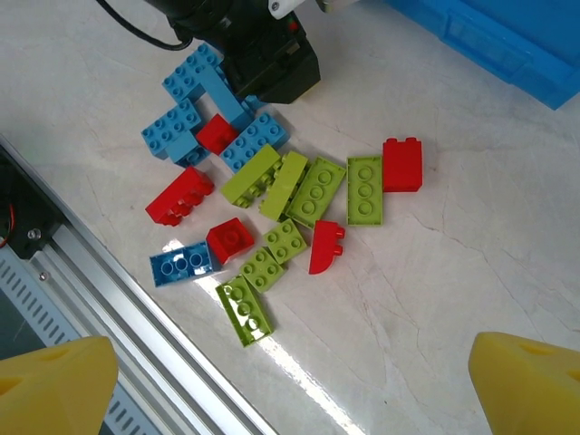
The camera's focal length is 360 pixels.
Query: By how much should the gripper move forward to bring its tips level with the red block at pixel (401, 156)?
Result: The red block at pixel (401, 156): 22.5 cm.
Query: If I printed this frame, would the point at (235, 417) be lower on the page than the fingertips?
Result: Yes.
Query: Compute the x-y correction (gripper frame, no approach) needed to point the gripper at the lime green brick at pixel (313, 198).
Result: Shift 2.3 cm to the right and 5.7 cm down.
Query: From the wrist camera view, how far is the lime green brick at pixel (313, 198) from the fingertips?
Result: I'd put it at 24.6 cm.
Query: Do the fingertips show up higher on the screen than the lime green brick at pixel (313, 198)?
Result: No.
